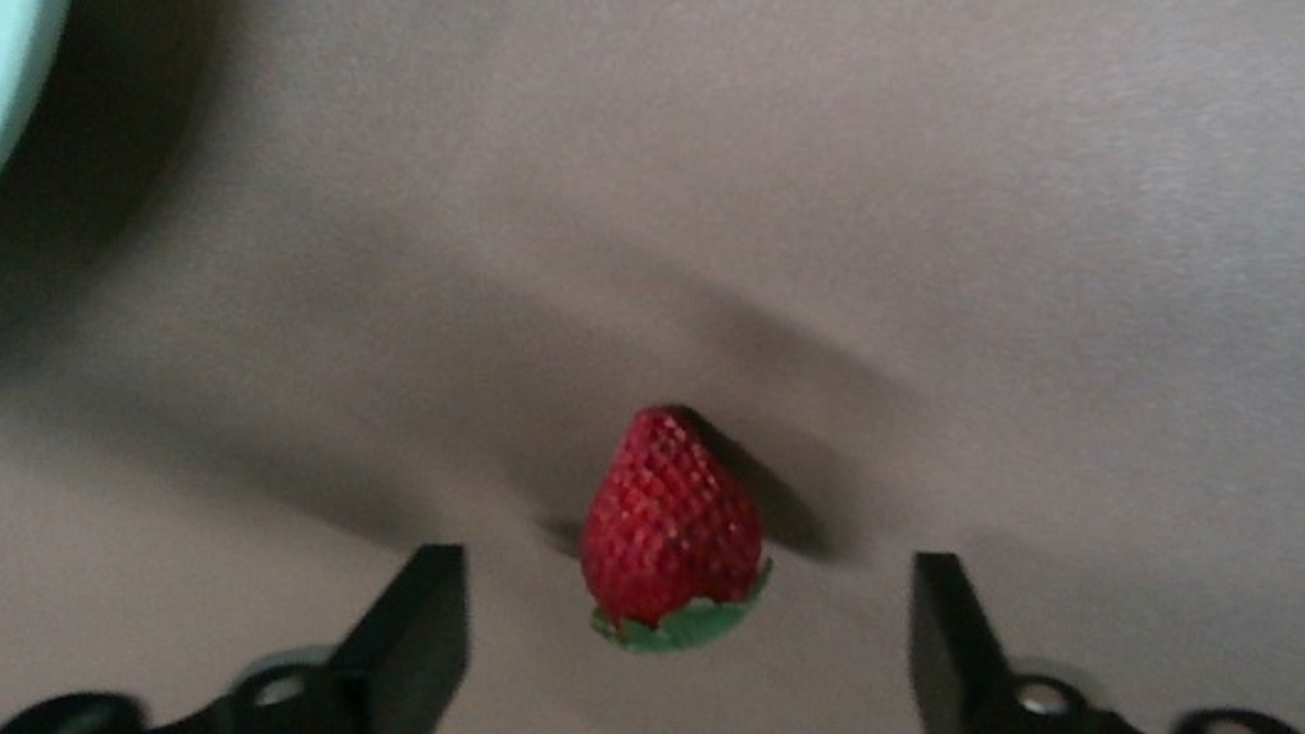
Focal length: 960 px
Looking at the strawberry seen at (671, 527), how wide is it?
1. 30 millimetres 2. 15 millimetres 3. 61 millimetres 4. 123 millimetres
1
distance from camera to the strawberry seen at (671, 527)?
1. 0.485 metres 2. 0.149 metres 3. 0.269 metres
2
